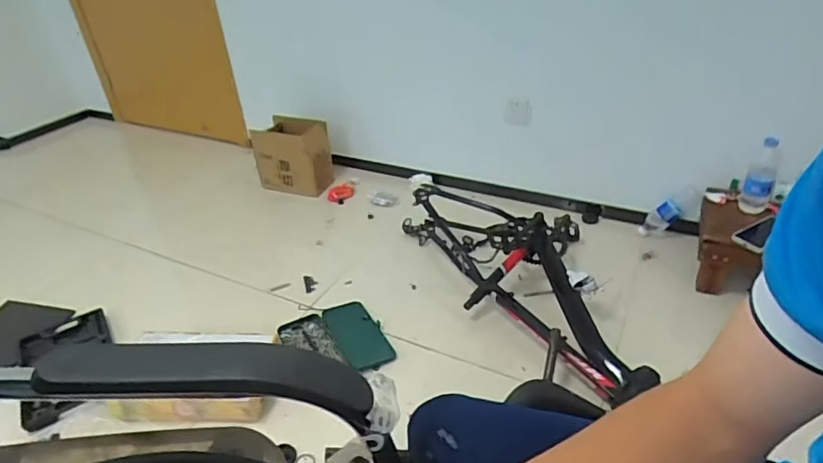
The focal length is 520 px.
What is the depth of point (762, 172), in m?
1.374
